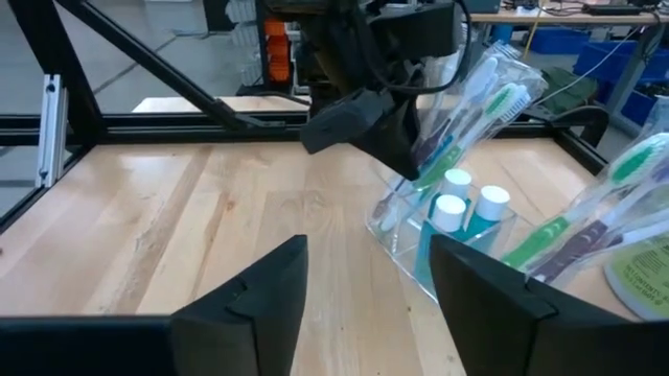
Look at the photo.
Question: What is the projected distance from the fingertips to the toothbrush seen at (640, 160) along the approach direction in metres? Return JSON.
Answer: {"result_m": 0.060}

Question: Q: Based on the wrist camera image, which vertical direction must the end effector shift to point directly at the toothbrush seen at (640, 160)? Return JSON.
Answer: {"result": "up"}

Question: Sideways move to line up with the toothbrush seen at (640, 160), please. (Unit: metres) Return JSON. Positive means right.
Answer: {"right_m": 0.136}

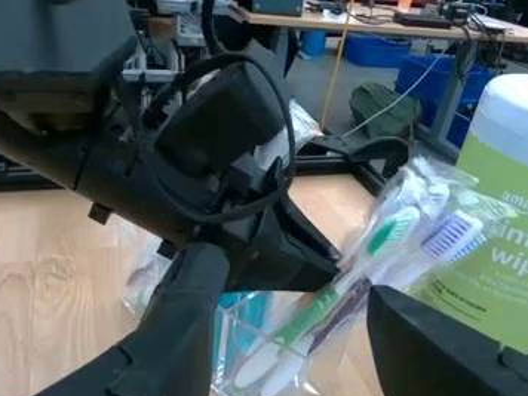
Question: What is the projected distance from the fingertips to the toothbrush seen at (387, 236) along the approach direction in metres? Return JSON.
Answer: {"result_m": 0.127}

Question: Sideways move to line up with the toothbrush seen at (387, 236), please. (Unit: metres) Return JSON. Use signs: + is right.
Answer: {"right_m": 0.061}

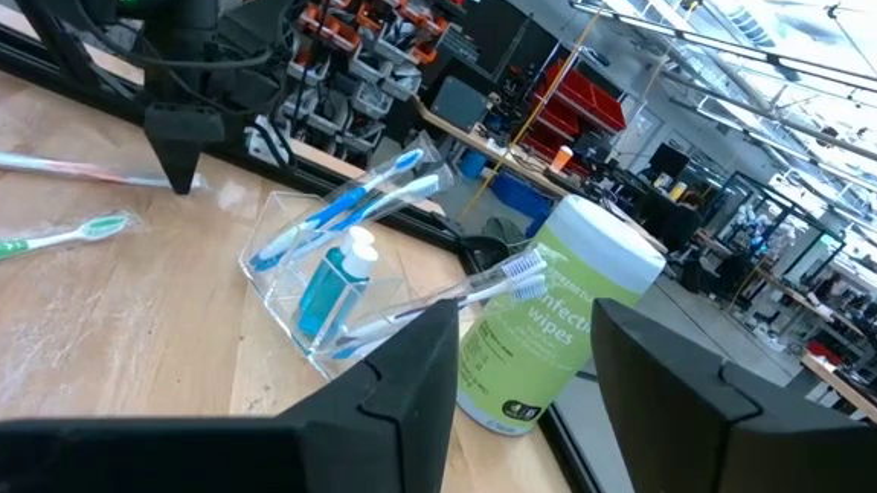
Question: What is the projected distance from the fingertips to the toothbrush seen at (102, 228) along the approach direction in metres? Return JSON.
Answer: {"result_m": 0.250}

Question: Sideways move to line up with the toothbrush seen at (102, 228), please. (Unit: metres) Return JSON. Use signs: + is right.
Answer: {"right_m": -0.294}

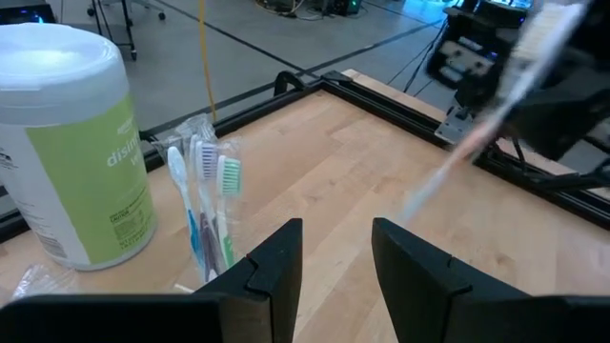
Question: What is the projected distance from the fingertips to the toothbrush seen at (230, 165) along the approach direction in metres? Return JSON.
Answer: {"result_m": 0.104}

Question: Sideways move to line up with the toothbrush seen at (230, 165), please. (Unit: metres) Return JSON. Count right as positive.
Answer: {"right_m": -0.063}

